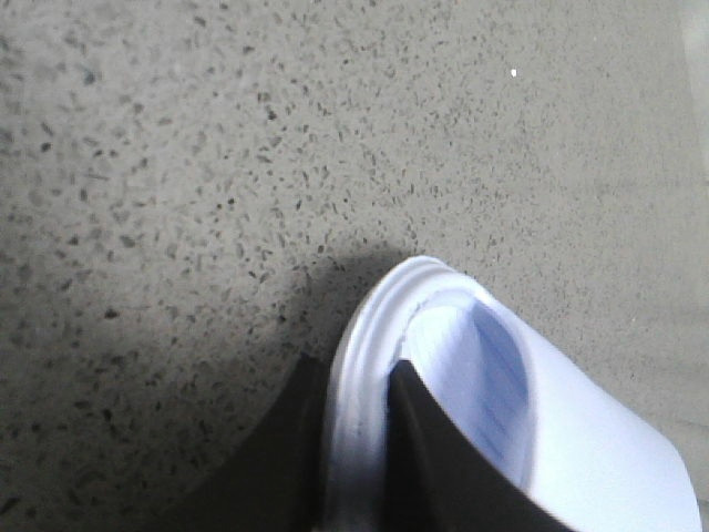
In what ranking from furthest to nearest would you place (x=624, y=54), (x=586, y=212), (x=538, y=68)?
(x=624, y=54)
(x=586, y=212)
(x=538, y=68)

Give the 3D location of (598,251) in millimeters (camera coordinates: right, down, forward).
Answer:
(134, 4, 301)

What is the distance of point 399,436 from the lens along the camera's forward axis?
8.9 centimetres

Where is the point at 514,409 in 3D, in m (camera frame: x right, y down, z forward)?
(0.043, 0.044, 0.147)

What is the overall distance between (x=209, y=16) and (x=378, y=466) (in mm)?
100

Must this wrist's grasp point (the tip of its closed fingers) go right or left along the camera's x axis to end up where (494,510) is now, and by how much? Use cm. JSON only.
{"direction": "right", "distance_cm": 1.7}

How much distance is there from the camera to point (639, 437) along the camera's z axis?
0.174m

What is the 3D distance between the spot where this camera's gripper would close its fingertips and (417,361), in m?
0.035

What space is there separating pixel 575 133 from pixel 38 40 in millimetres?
247

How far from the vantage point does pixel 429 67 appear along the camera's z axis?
0.600 feet

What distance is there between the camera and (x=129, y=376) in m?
0.107

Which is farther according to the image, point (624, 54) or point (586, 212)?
point (624, 54)

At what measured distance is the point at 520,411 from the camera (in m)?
0.146

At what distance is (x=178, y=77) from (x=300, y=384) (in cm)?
6.9

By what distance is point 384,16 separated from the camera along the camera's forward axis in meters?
0.166

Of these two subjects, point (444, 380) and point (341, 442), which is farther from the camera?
point (444, 380)

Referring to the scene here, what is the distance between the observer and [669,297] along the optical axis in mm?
411

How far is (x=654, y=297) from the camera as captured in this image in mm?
381

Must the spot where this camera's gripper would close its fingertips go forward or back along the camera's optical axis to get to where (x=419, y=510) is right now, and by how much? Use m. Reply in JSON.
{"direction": "back", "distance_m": 0.046}

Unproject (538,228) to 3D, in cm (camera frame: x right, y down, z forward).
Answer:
(8.2, -0.7, 24.6)

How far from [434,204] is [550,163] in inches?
3.81

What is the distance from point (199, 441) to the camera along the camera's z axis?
0.118m

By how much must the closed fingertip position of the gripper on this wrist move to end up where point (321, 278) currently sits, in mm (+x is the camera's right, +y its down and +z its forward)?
(-9, -24, 29)

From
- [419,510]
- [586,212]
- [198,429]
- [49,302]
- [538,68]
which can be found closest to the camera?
[419,510]

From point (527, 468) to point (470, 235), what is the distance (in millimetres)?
89

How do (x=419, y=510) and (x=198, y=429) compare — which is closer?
(x=419, y=510)
